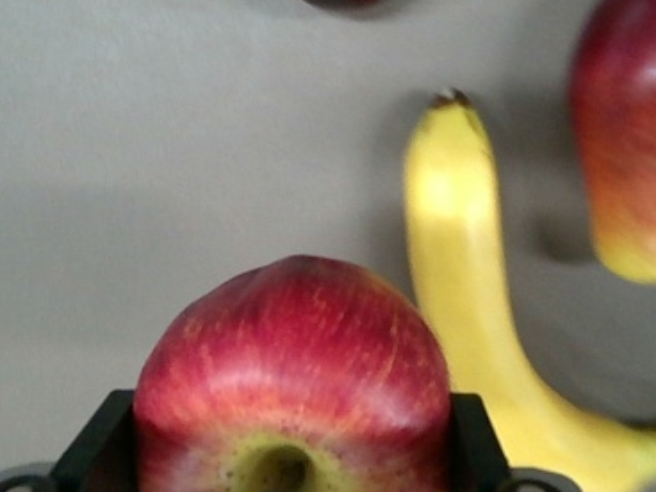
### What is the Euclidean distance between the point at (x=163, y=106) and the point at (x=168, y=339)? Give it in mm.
Approximately 175 millimetres.

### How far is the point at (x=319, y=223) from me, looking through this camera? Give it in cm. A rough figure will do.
Looks like 31 centimetres.

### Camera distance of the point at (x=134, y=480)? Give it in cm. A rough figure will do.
Approximately 15 centimetres.

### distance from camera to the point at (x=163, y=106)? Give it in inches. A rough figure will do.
The camera is 12 inches from the point at (x=163, y=106).

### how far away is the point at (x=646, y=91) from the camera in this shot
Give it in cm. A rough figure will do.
About 23 centimetres from the camera.

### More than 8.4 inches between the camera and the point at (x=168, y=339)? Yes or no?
no

